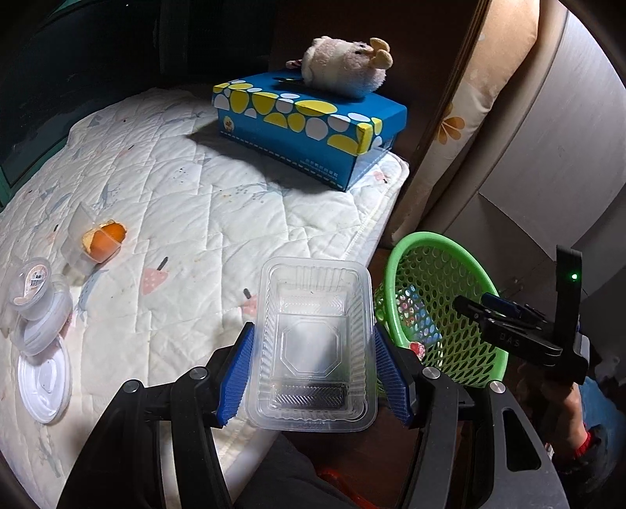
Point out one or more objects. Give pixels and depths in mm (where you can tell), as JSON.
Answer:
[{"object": "clear tray", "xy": [313, 345]}, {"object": "quilted bed", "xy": [204, 204], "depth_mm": 229}]

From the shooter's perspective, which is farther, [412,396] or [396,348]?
[396,348]

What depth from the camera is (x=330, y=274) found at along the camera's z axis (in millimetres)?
150

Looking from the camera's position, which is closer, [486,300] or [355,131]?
[355,131]

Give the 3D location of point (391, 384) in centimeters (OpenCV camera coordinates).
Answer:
(3.0, 4.4, 7.9)

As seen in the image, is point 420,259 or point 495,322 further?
point 420,259

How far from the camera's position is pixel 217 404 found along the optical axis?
6.3cm

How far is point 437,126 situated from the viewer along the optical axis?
301mm

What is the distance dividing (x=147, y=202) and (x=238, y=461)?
0.880 ft

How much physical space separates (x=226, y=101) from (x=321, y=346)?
11.97 inches

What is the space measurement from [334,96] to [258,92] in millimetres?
89

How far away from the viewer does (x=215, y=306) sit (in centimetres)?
17.4

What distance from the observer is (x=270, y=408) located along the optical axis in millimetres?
106

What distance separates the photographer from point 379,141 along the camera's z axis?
230 mm

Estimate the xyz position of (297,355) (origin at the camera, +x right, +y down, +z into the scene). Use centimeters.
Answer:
(-0.8, 4.9, 12.7)

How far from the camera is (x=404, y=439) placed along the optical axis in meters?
0.605

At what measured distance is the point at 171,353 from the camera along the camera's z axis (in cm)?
14.7

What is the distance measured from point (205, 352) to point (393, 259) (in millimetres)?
232
